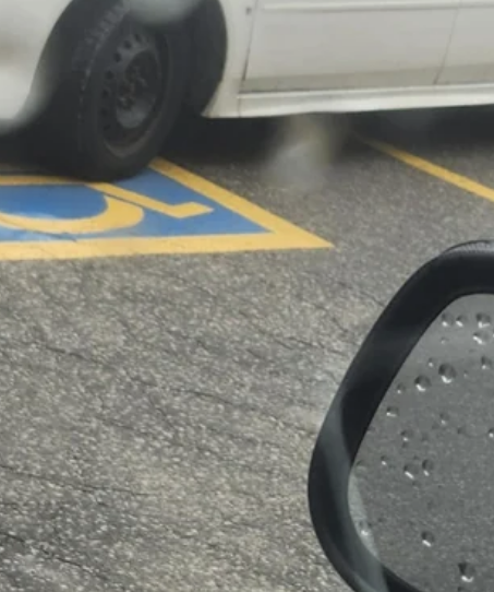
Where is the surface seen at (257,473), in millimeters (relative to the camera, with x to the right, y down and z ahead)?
(25, 399, 4609)

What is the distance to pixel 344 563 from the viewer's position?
5.90ft

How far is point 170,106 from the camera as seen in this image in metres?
6.96

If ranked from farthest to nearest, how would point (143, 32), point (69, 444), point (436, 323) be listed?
point (143, 32) → point (69, 444) → point (436, 323)

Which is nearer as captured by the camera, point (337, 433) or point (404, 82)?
point (337, 433)

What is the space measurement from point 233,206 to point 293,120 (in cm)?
168

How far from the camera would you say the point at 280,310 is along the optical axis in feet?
19.4

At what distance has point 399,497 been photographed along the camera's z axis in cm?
180

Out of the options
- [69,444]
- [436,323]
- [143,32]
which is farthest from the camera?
[143,32]

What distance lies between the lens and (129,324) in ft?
18.0

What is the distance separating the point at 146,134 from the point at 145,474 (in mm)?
2639

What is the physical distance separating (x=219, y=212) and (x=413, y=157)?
1.79 m

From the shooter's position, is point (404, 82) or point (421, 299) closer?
point (421, 299)

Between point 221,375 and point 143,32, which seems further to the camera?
point 143,32

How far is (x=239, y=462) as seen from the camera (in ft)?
15.3

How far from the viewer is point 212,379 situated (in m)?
5.17

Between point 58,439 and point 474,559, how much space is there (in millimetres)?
2881

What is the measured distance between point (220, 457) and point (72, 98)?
2205 millimetres

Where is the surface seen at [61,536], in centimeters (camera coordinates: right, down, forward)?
(-37, 48, 405)

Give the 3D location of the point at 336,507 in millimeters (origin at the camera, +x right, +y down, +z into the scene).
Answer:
(78, 185, 1796)

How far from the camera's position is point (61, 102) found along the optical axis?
6.57m

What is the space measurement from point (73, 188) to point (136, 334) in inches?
57.9

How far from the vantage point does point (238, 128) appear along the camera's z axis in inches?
328
